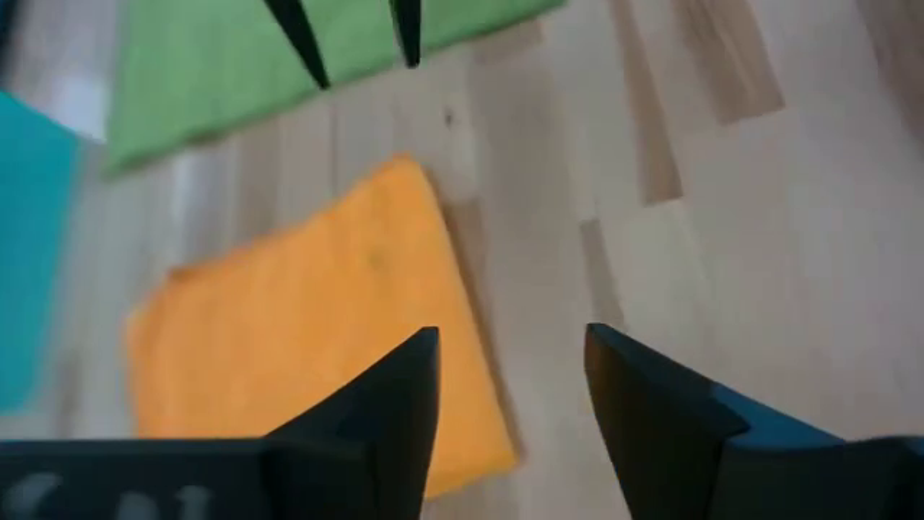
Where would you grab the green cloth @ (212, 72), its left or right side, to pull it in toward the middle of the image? Right.
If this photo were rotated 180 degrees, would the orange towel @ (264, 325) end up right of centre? Yes.
